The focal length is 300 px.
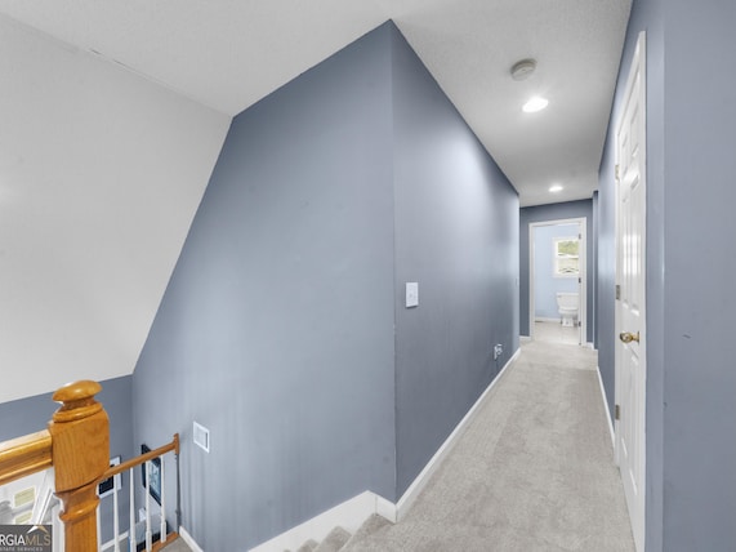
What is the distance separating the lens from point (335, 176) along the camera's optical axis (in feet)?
5.46

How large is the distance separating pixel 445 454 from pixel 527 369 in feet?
7.53

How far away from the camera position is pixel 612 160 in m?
2.04

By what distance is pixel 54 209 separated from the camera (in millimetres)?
2144

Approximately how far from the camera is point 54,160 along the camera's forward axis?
6.35ft

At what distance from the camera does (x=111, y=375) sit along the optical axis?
367cm

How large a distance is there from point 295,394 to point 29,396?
3108 mm

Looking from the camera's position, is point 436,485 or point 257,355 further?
point 257,355

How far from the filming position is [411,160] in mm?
1622

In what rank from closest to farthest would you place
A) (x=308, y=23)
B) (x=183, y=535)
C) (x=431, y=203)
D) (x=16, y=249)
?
(x=308, y=23), (x=431, y=203), (x=16, y=249), (x=183, y=535)

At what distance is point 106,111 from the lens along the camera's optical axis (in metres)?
1.90

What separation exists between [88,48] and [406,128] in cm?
170

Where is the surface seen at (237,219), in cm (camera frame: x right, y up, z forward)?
(-94, 41, 228)

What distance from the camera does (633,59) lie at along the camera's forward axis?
1.24 meters

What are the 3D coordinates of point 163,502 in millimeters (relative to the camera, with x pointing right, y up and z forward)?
(-1935, -2150, 2996)

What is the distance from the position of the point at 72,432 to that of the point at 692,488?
1634 mm

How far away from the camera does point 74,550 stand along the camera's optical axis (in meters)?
0.81

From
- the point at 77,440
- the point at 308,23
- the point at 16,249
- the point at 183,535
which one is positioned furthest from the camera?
the point at 183,535

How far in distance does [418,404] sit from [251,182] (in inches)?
71.1

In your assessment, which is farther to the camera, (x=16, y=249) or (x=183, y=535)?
(x=183, y=535)

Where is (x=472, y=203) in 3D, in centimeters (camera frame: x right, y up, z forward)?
(90, 63, 256)

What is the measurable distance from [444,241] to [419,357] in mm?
785

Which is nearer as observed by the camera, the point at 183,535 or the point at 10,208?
the point at 10,208
